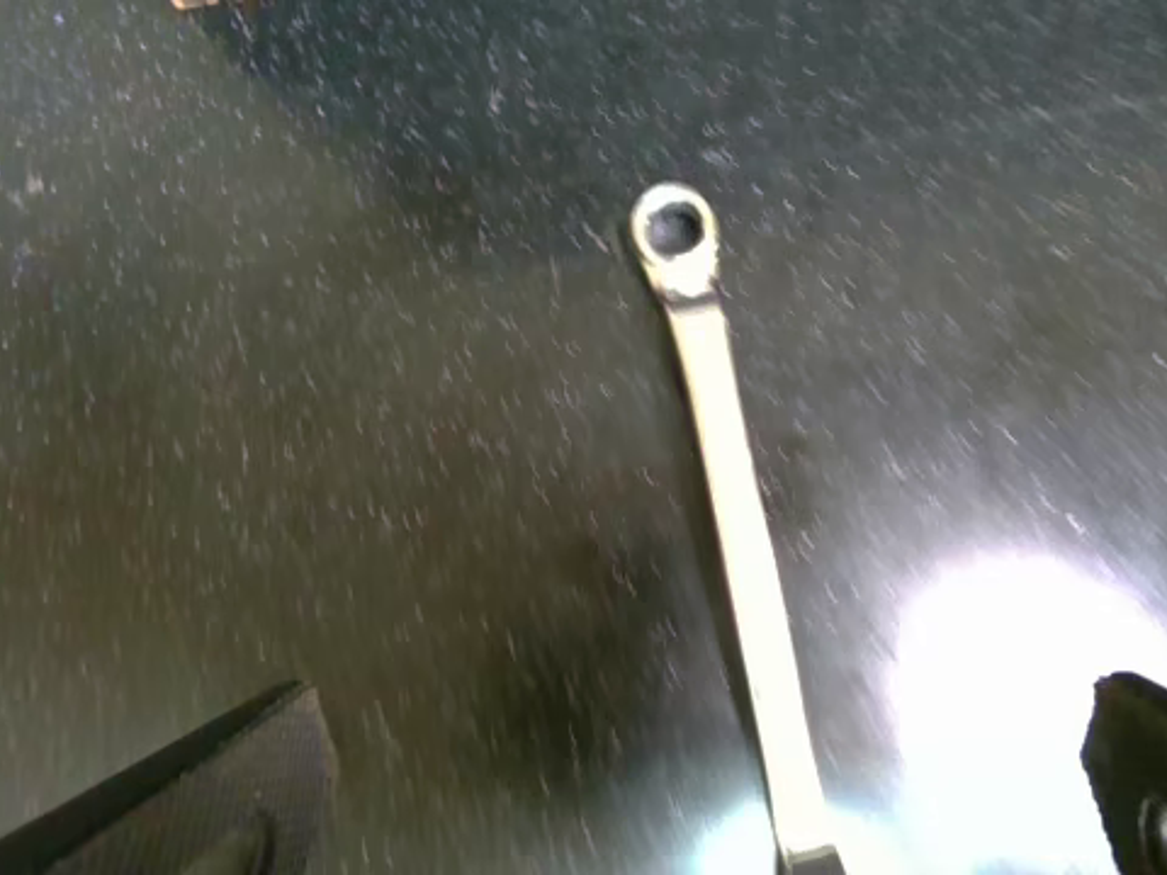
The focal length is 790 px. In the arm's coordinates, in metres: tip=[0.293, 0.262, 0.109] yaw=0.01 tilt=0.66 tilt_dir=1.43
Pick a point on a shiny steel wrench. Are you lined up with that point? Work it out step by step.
Shiny steel wrench: at (669, 219)
Where the gripper would land if lowered vertically: (669, 659)
Gap right in the image ≈ -0.003 m
Gap up in the image ≈ 0.116 m
Image right, in the arm's axes = (cos(yaw), sin(yaw)) = (cos(0.01), sin(0.01)) = (1.000, 0.010)
Image up, in the arm's axes = (-sin(yaw), cos(yaw)) = (-0.010, 1.000)
Move = gap right × image right + gap up × image up = -0.003 × (1.000, 0.010) + 0.116 × (-0.010, 1.000) = (-0.004, 0.116) m
Goal = tip + move = (0.293, 0.262) + (-0.004, 0.116) = (0.289, 0.378) m
Length of the move = √((-0.004)² + 0.116²) = 0.116 m
Lined up (within 0.02 m)? 0.116 ≥ 0.02, so no
